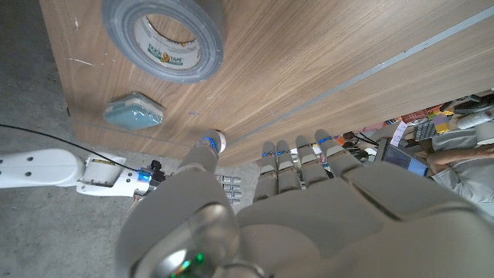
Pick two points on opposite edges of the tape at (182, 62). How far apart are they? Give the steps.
Actual size ≈ 13.4 cm
Opposite edges: (113, 41), (222, 41)
Size in the image = 222 - 113 = 109 px
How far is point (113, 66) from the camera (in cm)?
31.7
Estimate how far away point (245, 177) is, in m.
1.194
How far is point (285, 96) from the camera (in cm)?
40.4
